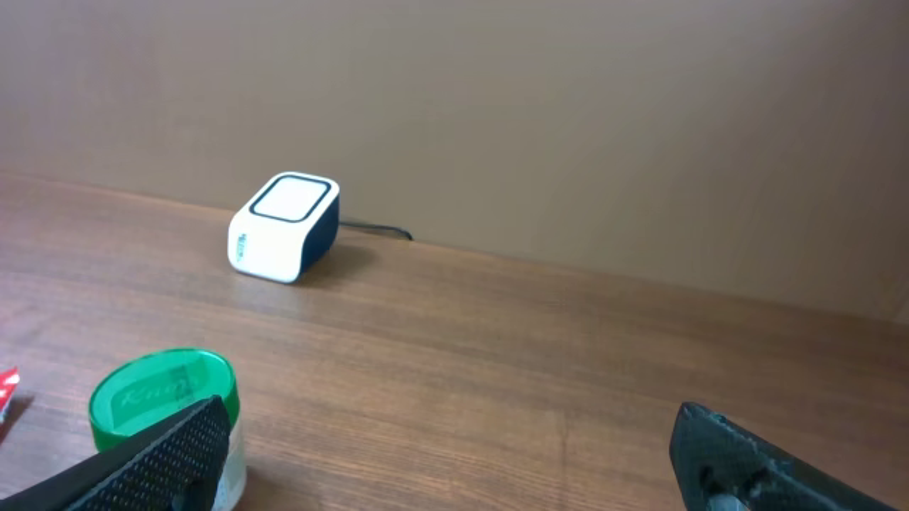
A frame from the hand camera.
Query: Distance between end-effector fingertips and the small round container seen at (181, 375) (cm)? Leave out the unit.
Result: 20.3
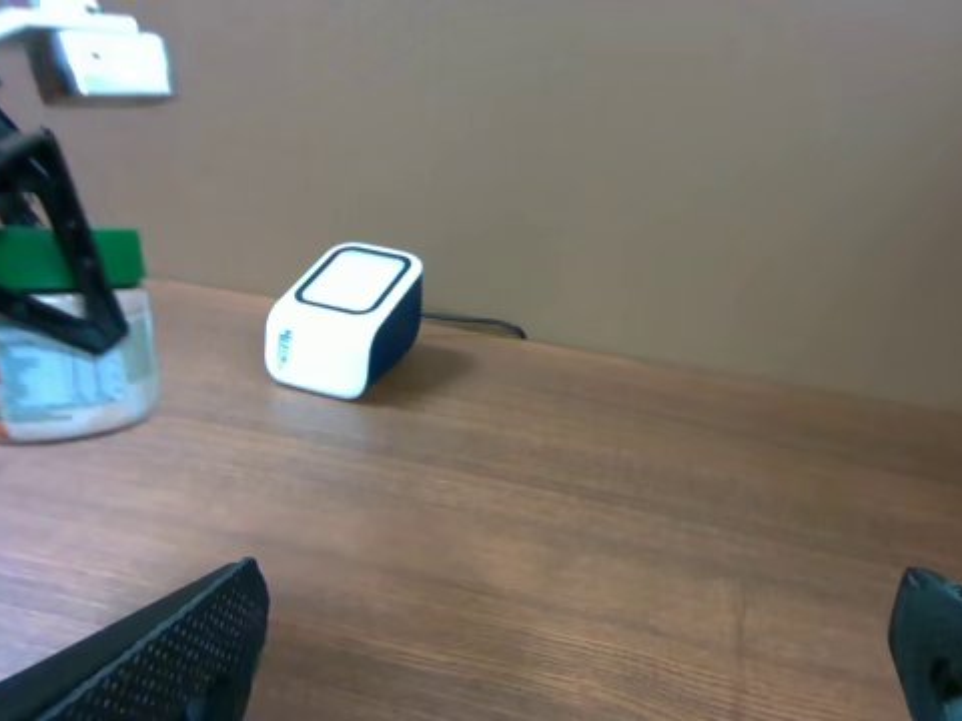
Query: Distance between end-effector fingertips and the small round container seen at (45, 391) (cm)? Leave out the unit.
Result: 24.9
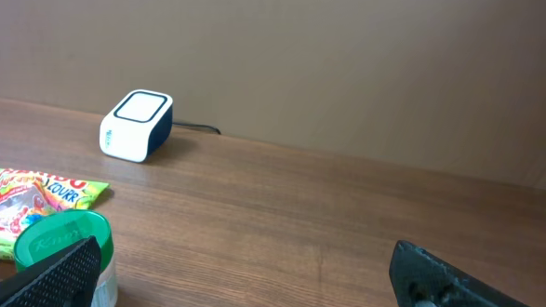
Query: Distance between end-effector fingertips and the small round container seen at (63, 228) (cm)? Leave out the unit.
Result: 20.1
